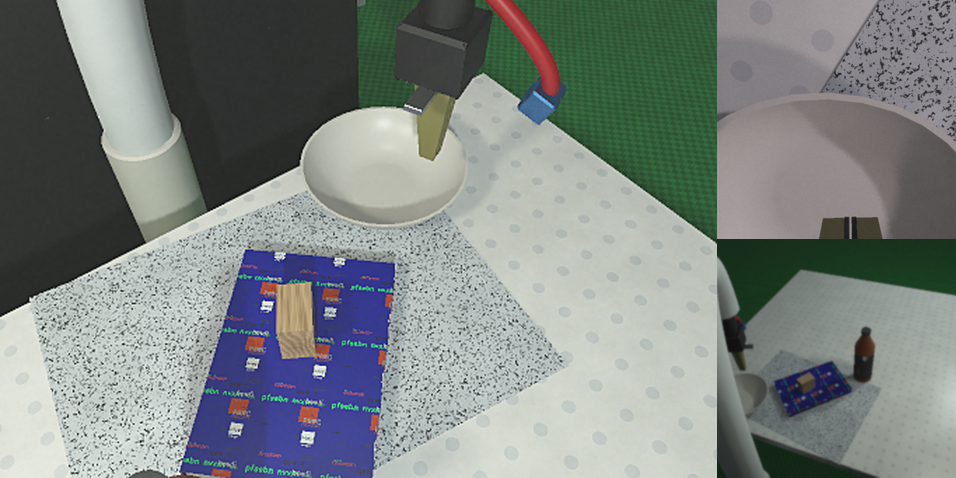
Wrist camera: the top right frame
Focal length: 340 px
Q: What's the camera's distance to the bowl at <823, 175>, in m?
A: 0.207 m
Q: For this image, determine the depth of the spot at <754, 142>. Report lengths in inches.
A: 7.4 in
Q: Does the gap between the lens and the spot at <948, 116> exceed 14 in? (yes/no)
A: No
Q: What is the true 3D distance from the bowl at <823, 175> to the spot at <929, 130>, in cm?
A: 8.1 cm
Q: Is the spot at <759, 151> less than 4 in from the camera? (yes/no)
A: No
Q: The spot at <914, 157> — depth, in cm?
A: 18.9 cm
